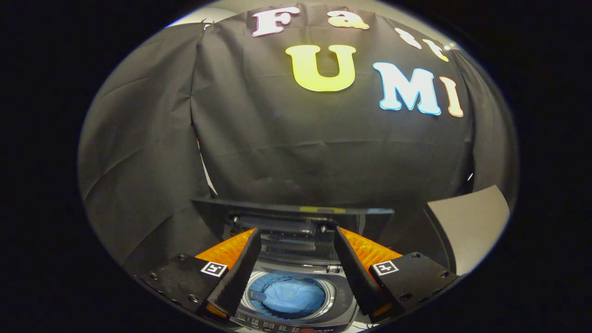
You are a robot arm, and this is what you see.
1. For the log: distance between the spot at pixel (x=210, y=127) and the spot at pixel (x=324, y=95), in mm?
550 millimetres
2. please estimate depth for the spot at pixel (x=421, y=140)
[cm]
60.6 centimetres
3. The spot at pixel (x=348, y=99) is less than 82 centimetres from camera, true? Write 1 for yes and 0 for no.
1
